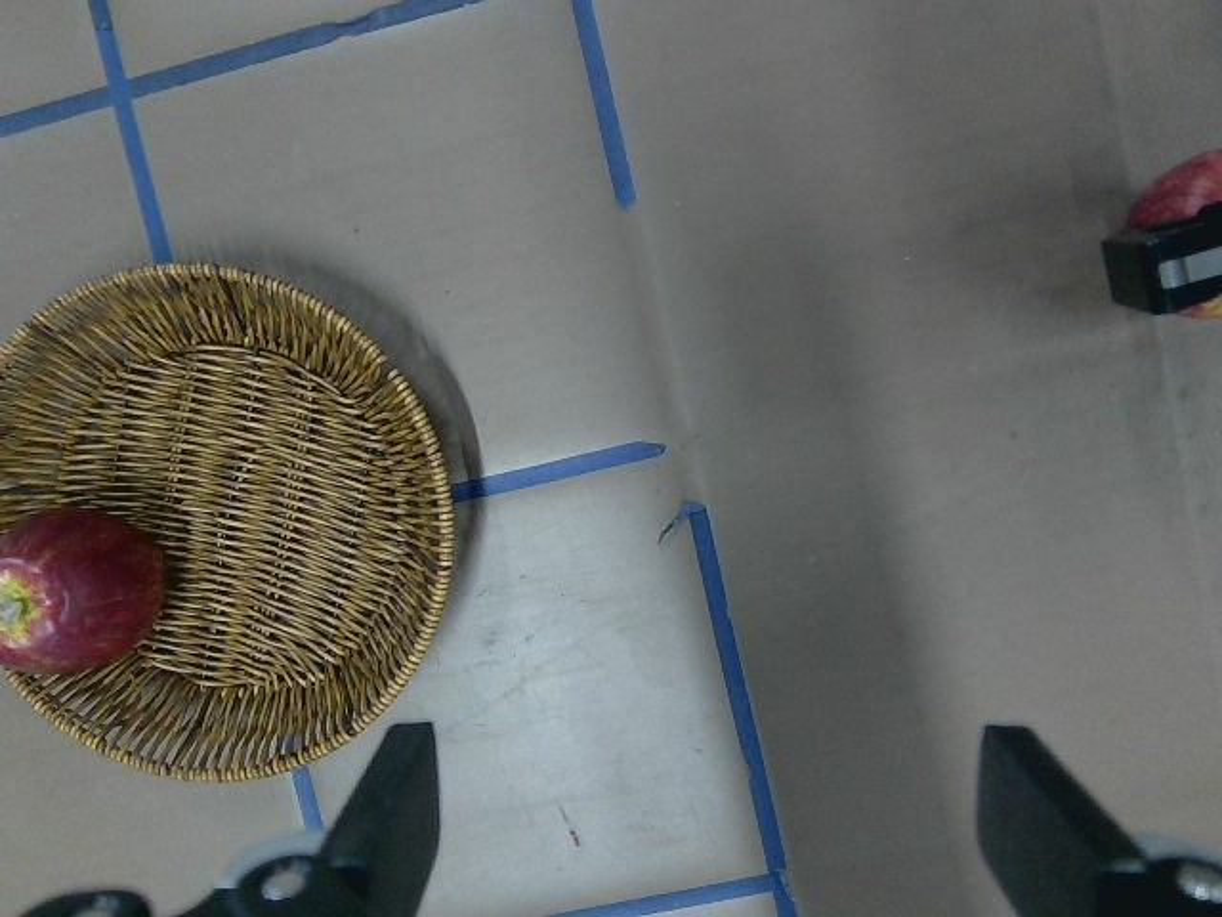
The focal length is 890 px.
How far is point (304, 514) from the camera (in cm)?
45.4
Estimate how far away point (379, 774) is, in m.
0.127
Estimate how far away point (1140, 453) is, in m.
0.440
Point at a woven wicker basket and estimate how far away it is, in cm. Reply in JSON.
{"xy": [197, 402], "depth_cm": 45.3}
